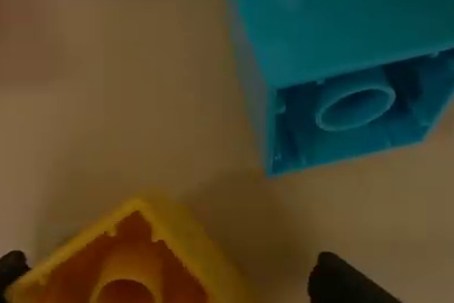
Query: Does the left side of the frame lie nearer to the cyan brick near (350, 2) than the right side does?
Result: no
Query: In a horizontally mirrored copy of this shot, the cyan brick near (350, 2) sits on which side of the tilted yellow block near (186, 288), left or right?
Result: left
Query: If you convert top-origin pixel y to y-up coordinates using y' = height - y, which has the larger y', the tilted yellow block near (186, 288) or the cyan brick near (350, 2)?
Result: the cyan brick
